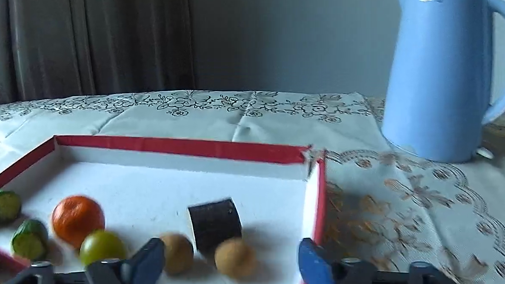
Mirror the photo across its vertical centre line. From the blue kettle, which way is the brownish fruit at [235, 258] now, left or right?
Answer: right
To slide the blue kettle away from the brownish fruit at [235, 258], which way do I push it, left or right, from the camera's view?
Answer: right
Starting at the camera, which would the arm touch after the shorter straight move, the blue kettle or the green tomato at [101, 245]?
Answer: the green tomato
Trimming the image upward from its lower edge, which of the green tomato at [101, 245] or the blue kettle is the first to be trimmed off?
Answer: the green tomato
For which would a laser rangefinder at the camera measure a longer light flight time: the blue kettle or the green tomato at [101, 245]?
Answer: the blue kettle
